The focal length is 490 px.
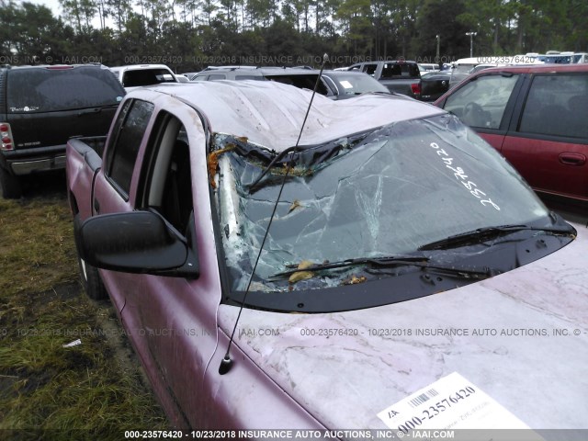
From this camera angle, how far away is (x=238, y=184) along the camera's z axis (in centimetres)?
186

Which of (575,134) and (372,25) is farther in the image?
(372,25)

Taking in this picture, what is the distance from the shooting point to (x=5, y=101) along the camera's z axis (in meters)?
6.51

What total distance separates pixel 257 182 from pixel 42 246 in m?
3.98

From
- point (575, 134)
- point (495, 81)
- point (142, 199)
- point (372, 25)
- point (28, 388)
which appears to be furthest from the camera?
point (372, 25)

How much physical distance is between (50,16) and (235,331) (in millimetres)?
55010

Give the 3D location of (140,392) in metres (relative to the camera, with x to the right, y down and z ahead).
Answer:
(-0.86, 0.97, 2.76)

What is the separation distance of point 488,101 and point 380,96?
255cm

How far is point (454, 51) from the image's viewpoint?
58.8 m

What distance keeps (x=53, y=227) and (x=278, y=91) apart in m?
4.19

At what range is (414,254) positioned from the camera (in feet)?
5.89

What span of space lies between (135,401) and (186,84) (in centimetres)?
174

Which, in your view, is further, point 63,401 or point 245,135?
point 63,401

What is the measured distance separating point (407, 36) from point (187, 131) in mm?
76353

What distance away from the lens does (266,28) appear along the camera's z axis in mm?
59375

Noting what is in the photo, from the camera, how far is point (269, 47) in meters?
49.6

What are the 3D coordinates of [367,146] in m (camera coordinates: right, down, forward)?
(0.33, -0.33, 2.20)

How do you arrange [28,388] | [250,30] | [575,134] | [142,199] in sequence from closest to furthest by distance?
[142,199] → [28,388] → [575,134] → [250,30]

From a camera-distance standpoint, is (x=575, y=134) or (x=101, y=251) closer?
(x=101, y=251)

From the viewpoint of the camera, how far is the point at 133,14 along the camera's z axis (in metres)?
53.8

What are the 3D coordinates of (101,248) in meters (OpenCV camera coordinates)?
(-0.63, 0.09, 1.62)

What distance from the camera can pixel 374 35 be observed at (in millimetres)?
69688

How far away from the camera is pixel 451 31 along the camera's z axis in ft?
191
